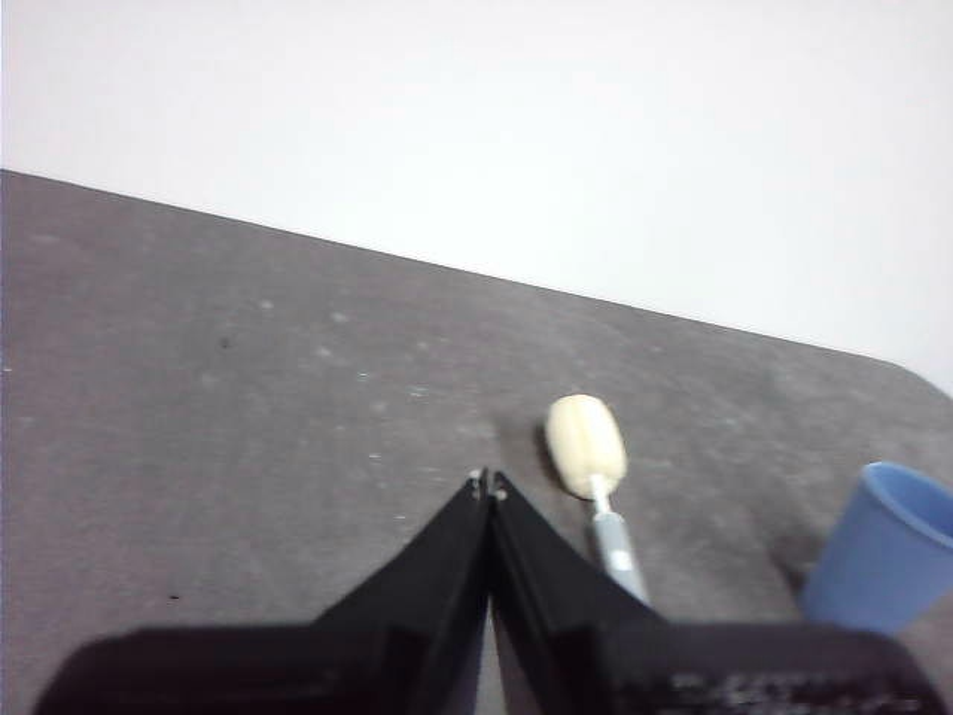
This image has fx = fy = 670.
What's the lateral misalignment of the cup relative to the jaws? [cm] Number only. Positive means right.
24.5
Project the fingertip-to-cup vector onto the approach axis: how long is it? [cm] Number only.
24.4
Vertical offset of the cup w.r.t. gripper axis, gripper frame. [cm] Number only. Use signs: + is up.
-19.7
